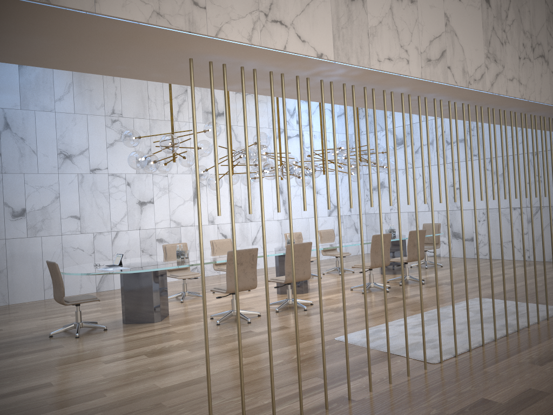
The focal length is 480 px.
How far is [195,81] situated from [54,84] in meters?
7.38

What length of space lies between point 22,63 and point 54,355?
3600 millimetres

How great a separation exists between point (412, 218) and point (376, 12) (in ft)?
35.2

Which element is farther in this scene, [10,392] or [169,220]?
[169,220]

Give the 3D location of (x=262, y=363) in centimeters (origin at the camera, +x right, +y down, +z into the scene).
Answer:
(-13, 153, 467)

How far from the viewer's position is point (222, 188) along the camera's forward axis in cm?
1202

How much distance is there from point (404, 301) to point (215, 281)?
712 centimetres

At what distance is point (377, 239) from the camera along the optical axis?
320 inches

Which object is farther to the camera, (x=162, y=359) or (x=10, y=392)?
(x=162, y=359)

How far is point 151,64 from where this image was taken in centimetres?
319

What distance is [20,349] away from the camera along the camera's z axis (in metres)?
5.73

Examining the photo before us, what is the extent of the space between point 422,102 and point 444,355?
2503 mm

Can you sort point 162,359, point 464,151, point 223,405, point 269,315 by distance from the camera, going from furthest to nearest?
point 464,151 → point 162,359 → point 223,405 → point 269,315

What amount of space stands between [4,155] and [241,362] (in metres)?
8.08

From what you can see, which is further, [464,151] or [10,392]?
[464,151]

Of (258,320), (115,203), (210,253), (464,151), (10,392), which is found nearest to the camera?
(10,392)

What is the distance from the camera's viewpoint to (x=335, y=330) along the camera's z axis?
5.77 meters

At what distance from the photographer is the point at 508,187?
5.28 metres

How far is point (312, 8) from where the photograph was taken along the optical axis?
3237mm

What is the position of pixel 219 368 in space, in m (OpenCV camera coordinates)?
(-0.55, 1.55, 4.60)

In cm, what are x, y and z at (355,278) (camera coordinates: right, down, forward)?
(163, 148, 995)

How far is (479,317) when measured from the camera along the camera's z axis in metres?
5.96

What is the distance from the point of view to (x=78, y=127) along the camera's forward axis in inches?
393
